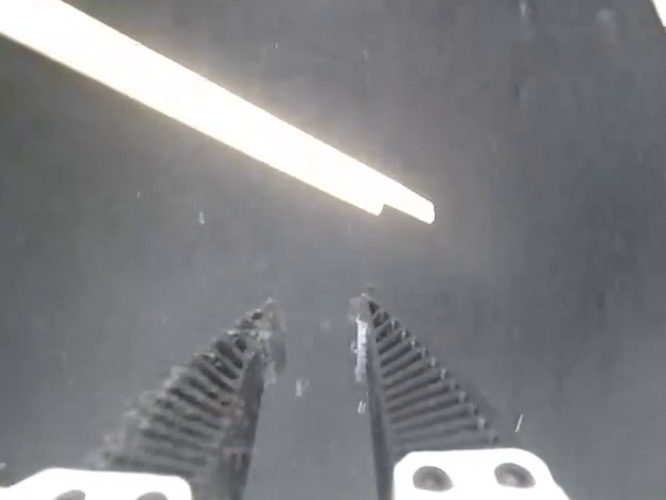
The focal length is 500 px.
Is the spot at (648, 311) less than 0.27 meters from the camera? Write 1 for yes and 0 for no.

1

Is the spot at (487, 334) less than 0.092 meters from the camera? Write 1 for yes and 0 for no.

0

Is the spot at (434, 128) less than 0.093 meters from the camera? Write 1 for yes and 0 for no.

0

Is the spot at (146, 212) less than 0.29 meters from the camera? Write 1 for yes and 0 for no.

1

